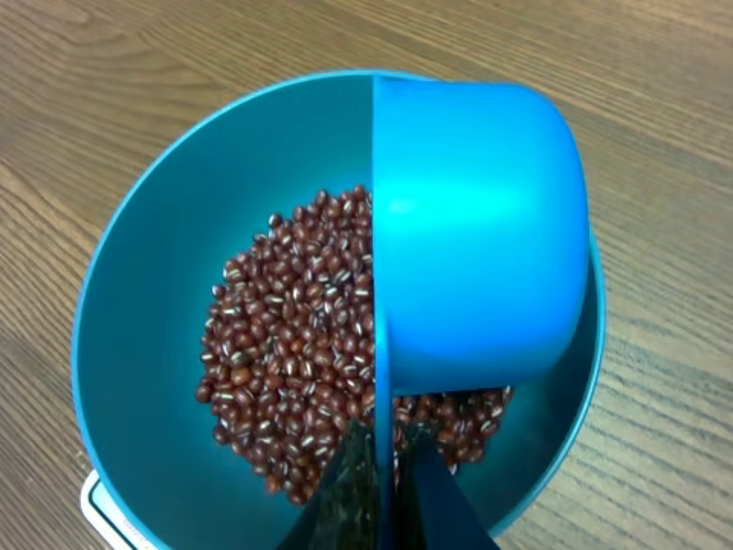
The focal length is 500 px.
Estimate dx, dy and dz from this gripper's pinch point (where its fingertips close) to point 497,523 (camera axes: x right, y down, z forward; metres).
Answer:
(0.027, 0.028, 0.028)

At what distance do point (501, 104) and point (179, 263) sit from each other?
14.7cm

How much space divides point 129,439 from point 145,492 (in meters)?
0.020

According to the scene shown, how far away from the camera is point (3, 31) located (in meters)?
0.394

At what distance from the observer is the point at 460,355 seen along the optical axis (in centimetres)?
10.7

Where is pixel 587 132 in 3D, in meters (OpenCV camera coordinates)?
(0.124, -0.080, 0.268)

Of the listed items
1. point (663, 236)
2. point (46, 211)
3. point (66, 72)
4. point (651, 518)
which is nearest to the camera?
point (651, 518)

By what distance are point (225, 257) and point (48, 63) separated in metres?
0.268

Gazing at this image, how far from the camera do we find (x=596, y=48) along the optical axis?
28.6 cm

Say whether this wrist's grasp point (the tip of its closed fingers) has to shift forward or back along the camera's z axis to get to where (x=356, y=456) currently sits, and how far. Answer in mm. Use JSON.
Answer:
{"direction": "back", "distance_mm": 17}

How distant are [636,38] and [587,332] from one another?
235mm

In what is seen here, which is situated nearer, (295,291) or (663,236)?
(295,291)

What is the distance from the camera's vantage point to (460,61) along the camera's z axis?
0.990 ft

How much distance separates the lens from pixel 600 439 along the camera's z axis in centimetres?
21.5

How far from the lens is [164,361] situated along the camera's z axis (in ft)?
0.646

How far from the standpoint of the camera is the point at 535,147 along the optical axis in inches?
3.98

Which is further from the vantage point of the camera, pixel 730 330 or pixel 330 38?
pixel 330 38

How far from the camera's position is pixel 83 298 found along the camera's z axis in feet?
0.559

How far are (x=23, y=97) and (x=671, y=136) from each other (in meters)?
0.424

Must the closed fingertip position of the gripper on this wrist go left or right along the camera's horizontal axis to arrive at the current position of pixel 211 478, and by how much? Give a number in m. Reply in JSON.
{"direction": "left", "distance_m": 0.061}

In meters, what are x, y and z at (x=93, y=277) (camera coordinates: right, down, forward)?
(-0.092, 0.001, 0.174)

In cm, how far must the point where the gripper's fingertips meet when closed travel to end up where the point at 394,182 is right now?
5.3

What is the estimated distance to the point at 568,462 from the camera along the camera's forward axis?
0.214 metres

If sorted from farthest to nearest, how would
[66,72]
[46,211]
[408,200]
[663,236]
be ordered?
1. [66,72]
2. [46,211]
3. [663,236]
4. [408,200]

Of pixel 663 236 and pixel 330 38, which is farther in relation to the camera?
pixel 330 38

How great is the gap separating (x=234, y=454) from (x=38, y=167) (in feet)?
0.846

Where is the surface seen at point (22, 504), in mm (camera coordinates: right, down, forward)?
(-172, 115, 260)
